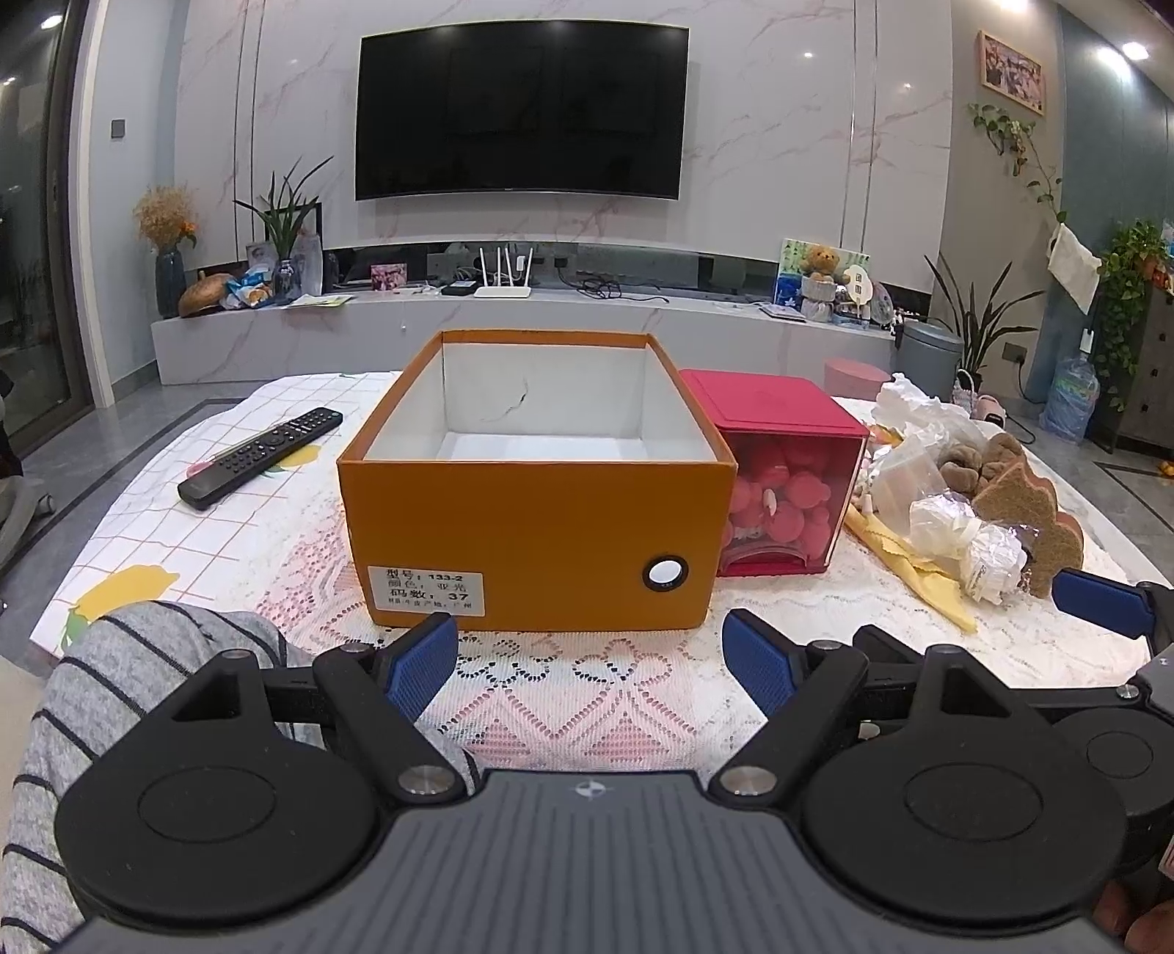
Query: Any idea how wide the empty orange cardboard box is? Use m.
Result: 0.203
Query: The empty orange cardboard box and the yellow cloth: which of them is farther from the lens?
Result: yellow cloth
Query: Please identify which of the black remote and the brown scalloped sponge is nearest the camera.
Result: brown scalloped sponge
